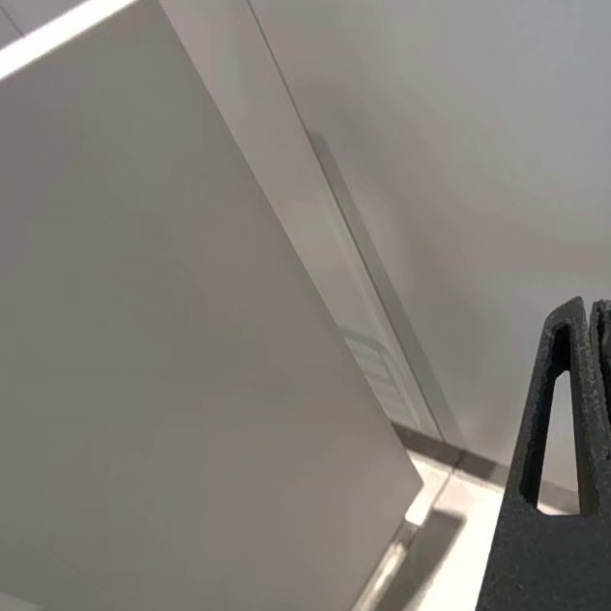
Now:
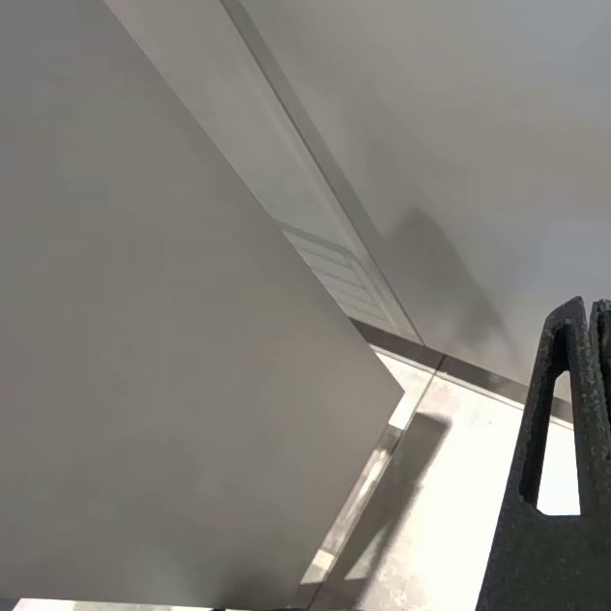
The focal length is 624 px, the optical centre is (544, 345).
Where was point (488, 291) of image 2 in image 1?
[506, 382]
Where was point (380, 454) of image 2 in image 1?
[396, 548]
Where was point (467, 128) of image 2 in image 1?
[495, 235]
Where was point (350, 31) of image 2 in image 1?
[409, 162]
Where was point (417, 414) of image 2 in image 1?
[433, 510]
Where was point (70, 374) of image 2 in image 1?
[159, 422]
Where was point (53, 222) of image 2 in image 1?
[171, 296]
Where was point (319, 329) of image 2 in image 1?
[356, 412]
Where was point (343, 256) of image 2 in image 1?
[379, 354]
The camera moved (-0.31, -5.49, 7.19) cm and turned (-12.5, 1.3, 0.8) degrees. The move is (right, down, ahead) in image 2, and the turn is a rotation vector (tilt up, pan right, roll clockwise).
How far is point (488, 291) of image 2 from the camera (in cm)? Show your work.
In image 1: (506, 382)
Lens distortion: small
Without the rotation = (506, 382) rotated by (12.5, -1.3, -0.8) degrees = (491, 246)
Disparity in y = 246 − 291 = -45 px
Pixels from centre = 246 − 345 = -99 px
Depth = (focal length × move down − pixels from centre × move ahead) / disparity = (624 × (-5.49) − (-99) × 7.19) / (-45) = (-3425.76 − (-711.81)) / (-45) = -2713.95 / (-45) = 60.3 cm
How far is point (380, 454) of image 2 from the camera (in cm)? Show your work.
In image 1: (396, 548)
Lens distortion: small
Without the rotation = (396, 548) rotated by (12.5, -1.3, -0.8) degrees = (390, 408)
Disparity in y = 408 − 454 = -46 px
Pixels from centre = 408 − 345 = 63 px
Depth = (focal length × move down − pixels from centre × move ahead) / disparity = (624 × (-5.49) − 63 × 7.19) / (-46) = (-3425.76 − 452.97) / (-46) = -3878.73 / (-46) = 84.3 cm
